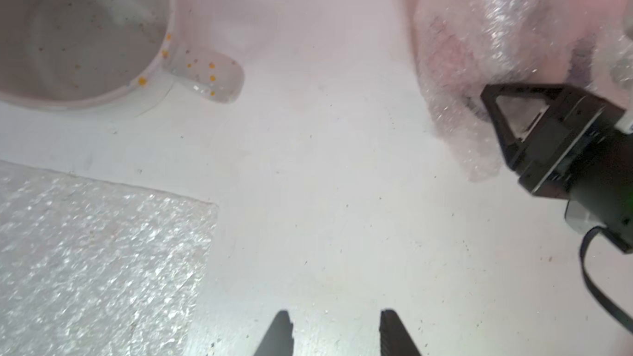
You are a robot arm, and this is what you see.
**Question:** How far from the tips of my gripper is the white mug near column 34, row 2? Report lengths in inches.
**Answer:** 9.5

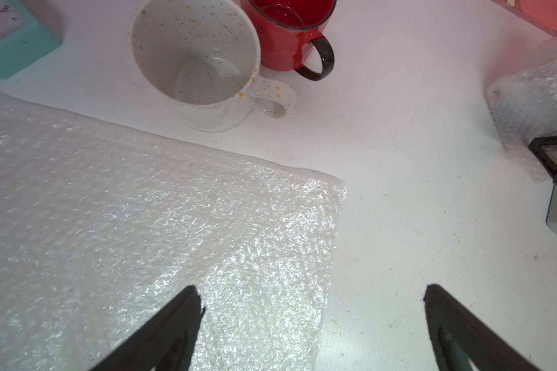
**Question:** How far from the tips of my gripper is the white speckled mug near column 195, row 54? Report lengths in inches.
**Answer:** 9.7

